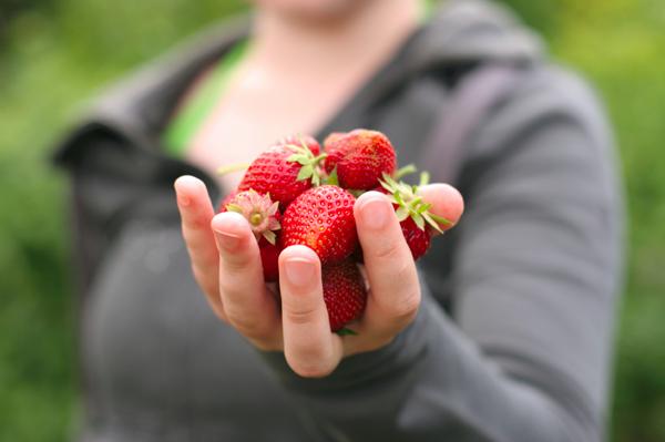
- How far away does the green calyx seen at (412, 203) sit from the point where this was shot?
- 48.7 centimeters
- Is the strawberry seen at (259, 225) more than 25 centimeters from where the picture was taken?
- Yes
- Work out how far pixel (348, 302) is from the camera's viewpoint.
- 48.5 centimeters
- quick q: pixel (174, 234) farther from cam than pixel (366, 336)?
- Yes
